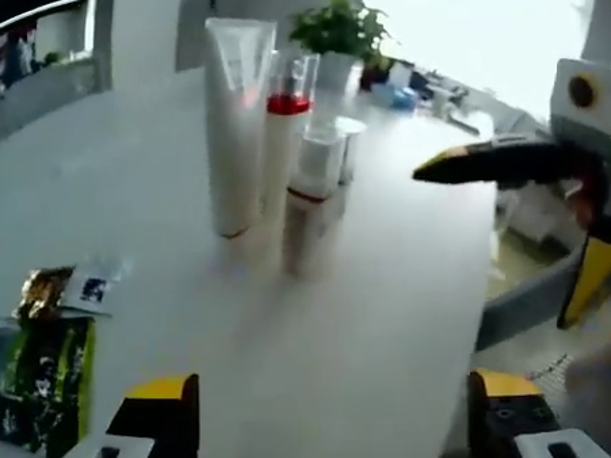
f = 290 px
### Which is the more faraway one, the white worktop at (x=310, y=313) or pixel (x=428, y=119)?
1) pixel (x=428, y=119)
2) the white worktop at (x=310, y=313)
1

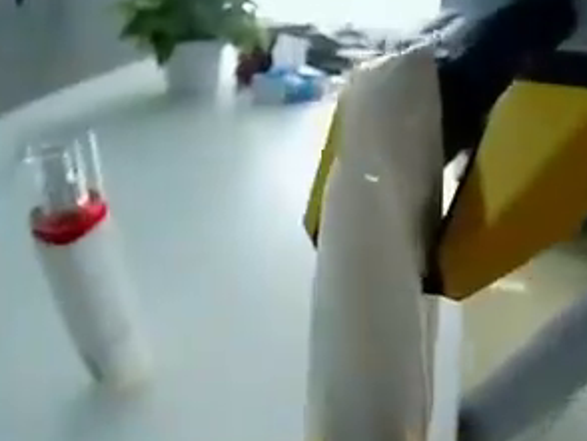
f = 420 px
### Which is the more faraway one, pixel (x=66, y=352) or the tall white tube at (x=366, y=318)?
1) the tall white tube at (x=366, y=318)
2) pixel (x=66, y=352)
2

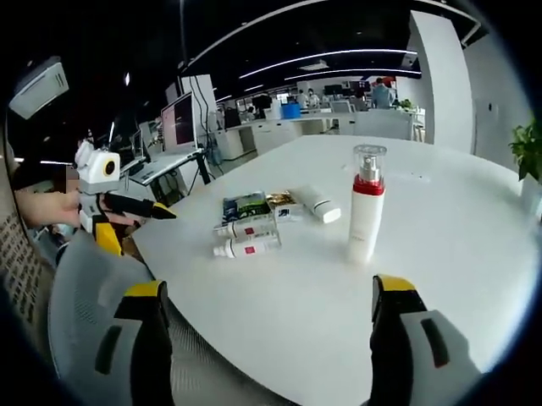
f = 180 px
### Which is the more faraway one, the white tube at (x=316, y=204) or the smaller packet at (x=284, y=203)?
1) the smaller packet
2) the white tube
1

